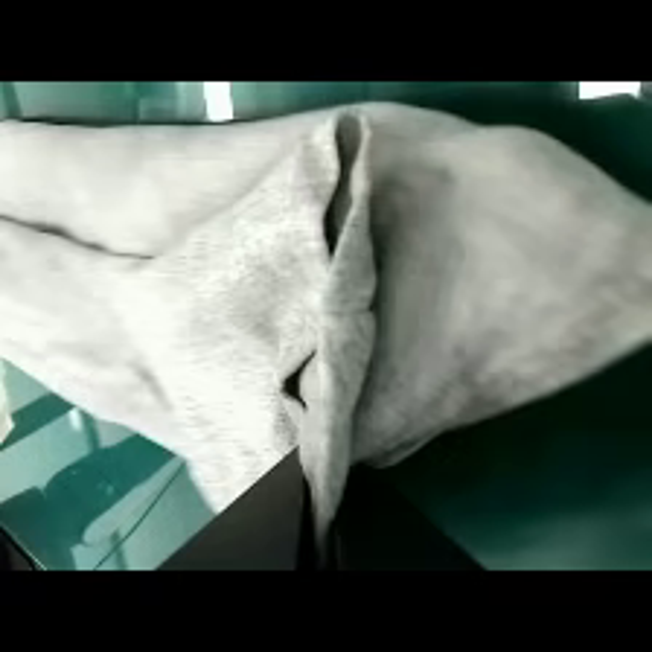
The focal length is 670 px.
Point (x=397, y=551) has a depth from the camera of 112 millimetres.
